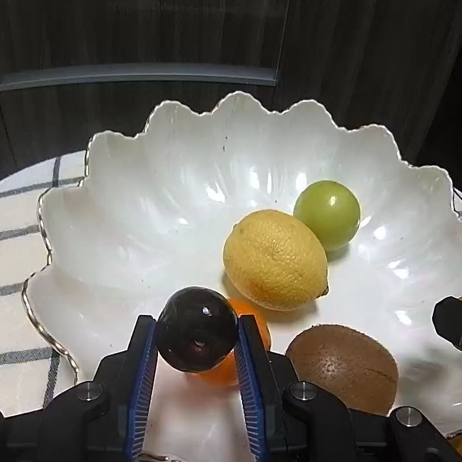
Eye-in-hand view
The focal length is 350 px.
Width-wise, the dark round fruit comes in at 0.03 m.
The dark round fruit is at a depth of 0.11 m.
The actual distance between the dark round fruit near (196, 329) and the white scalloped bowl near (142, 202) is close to 0.15 m.
